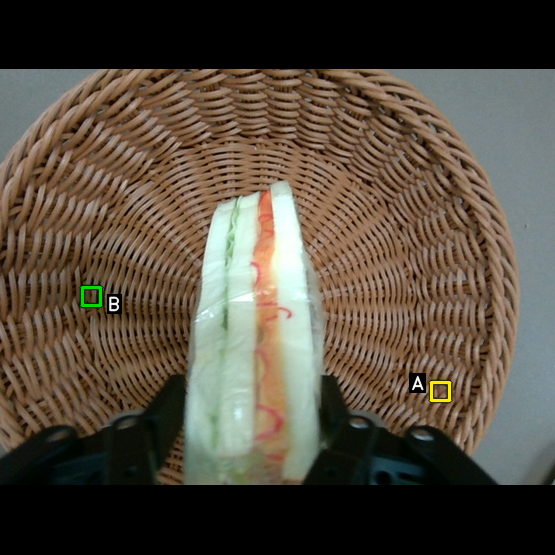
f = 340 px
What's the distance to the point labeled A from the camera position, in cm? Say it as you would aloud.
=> Twenty centimetres
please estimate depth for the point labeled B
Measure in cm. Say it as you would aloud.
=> Twenty-one centimetres
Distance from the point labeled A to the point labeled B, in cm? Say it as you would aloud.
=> Twenty-three centimetres
